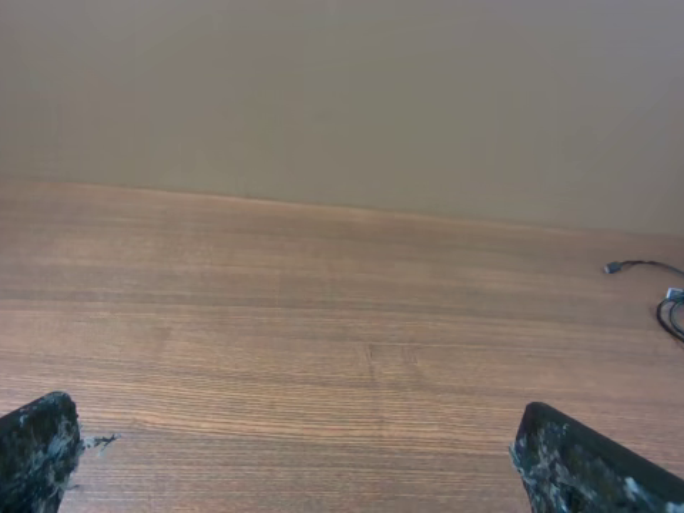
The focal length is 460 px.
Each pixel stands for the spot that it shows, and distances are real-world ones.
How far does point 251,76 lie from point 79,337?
0.352m

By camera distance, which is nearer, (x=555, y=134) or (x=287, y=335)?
(x=287, y=335)

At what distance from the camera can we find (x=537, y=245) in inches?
24.09

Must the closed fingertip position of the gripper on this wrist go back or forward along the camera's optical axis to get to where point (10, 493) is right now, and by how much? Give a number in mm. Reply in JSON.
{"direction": "back", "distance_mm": 23}

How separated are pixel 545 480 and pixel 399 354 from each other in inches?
11.65

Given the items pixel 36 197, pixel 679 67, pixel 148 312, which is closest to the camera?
pixel 148 312

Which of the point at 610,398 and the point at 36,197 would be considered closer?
the point at 610,398

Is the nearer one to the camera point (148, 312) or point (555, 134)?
point (148, 312)

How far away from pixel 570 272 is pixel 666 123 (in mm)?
245

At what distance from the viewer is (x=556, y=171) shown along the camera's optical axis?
63.7 cm

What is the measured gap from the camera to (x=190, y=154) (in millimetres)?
579

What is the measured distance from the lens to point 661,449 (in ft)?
1.112

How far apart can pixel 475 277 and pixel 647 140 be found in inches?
12.70

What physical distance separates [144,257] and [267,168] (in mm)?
213

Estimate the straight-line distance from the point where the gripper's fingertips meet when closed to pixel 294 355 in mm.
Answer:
271

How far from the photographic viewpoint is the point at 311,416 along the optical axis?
31.1 centimetres

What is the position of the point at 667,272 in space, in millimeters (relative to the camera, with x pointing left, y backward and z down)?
(-396, -594, 20)

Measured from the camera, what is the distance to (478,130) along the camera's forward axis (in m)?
0.598

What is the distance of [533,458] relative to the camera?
0.093 meters

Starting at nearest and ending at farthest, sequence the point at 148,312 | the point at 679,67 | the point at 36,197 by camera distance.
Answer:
the point at 148,312 < the point at 36,197 < the point at 679,67

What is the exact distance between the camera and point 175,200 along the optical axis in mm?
575

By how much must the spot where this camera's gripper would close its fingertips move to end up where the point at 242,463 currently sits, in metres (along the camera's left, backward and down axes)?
(0.051, -0.177, 0.090)

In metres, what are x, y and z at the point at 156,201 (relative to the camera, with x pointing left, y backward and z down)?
(0.235, -0.567, -0.069)

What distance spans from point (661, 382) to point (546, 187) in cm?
31.5

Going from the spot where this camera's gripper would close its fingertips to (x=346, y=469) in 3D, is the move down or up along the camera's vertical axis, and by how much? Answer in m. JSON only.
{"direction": "down", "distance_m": 0.096}

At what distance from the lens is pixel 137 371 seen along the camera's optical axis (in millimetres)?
321

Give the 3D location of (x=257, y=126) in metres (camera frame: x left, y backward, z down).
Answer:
(0.106, -0.569, -0.162)
